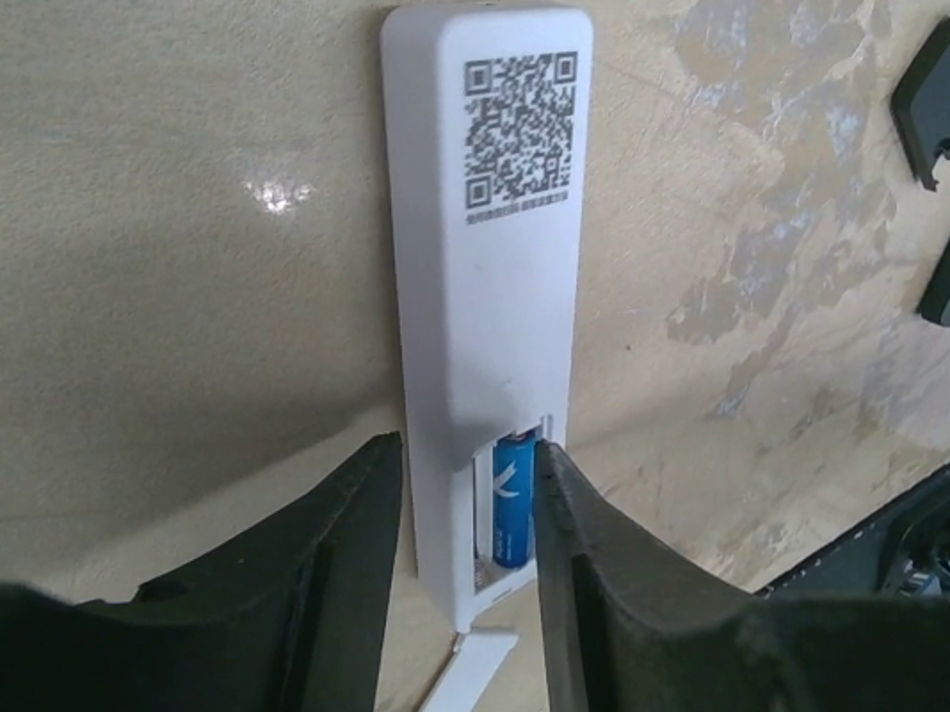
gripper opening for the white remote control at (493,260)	0.038 m
